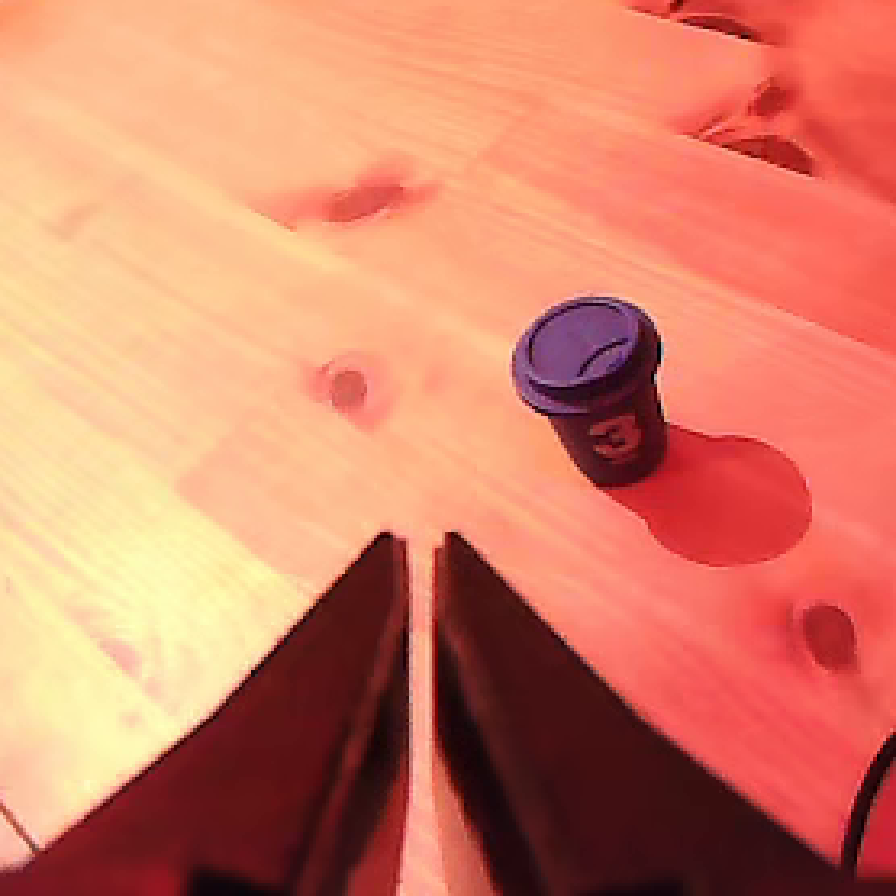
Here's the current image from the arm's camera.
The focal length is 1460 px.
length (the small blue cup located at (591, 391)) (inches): 2
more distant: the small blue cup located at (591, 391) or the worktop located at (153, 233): worktop
